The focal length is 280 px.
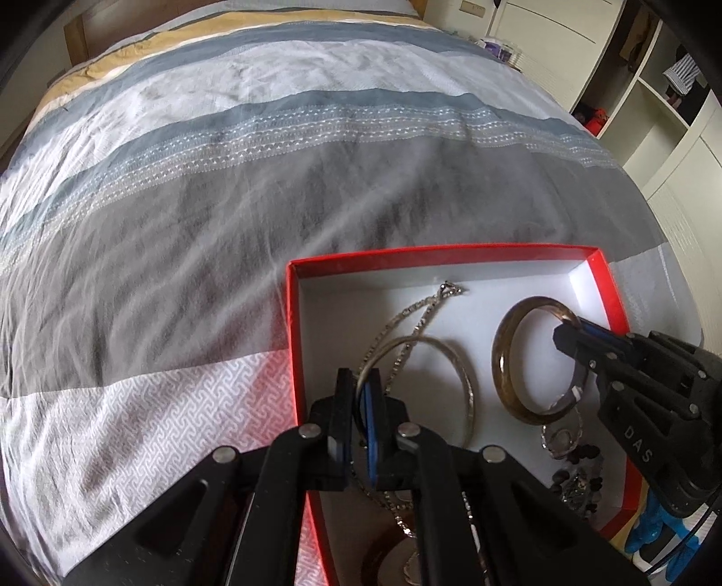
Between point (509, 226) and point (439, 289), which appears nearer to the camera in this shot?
point (439, 289)

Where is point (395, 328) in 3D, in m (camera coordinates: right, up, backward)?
(0.020, -0.013, -0.141)

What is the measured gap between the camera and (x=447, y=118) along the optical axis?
0.23m

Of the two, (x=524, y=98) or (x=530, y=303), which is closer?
(x=530, y=303)

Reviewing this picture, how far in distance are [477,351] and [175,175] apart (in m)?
0.25

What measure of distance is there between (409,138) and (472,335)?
171 mm

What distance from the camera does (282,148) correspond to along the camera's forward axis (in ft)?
0.62

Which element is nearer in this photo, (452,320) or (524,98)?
(452,320)

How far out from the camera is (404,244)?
0.16m

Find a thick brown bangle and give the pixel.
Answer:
(501,360)

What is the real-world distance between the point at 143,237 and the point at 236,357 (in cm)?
11.7

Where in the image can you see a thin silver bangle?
(465, 378)

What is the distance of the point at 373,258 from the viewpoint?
11.7 cm

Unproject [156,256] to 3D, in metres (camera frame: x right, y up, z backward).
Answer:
(-0.130, 0.031, -0.144)

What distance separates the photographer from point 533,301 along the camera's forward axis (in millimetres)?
140

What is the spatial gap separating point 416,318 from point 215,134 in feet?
0.78

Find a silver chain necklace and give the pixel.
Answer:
[420,324]

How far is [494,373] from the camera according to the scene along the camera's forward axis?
0.13 m

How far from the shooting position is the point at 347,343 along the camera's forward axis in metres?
0.14

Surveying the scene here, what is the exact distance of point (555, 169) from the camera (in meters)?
0.23
